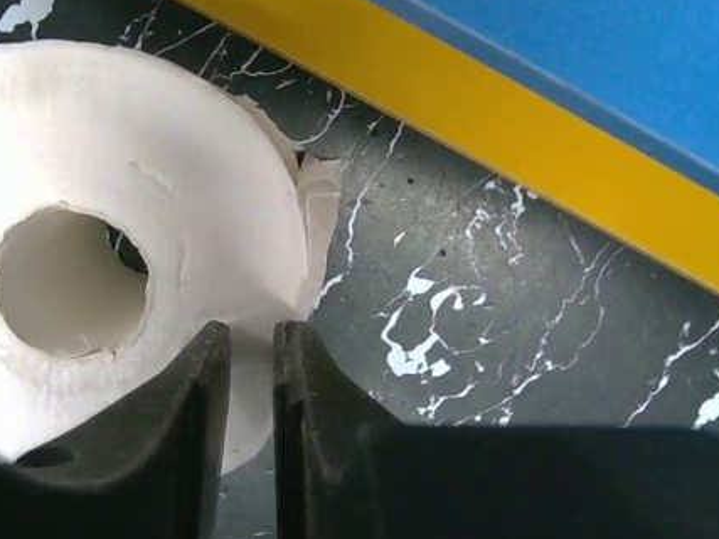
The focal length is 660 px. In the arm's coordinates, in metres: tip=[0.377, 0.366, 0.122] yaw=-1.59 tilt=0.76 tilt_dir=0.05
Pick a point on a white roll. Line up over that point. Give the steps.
White roll: at (0, 320)
Going straight down, the gripper lands at: (252, 332)
Error right in the picture: about -0.057 m
Error up in the picture: about 0.002 m
Picture right, in the arm's axes = (cos(yaw), sin(yaw)) = (cos(-1.59), sin(-1.59)) = (-0.019, -1.000)
Picture up, in the arm's axes = (-sin(yaw), cos(yaw)) = (1.000, -0.019)
Move = error right * picture right + error up * picture up = -0.057 * (-0.019, -1.000) + 0.002 * (1.000, -0.019) = (0.003, 0.057) m
New position = tip + move = (0.377, 0.366) + (0.003, 0.057) = (0.380, 0.423) m
Distance to move = sqrt(0.003^2 + 0.057^2) = 0.057 m
Lined up to begin with (within 0.02 m)? 0.057 >= 0.02, so no
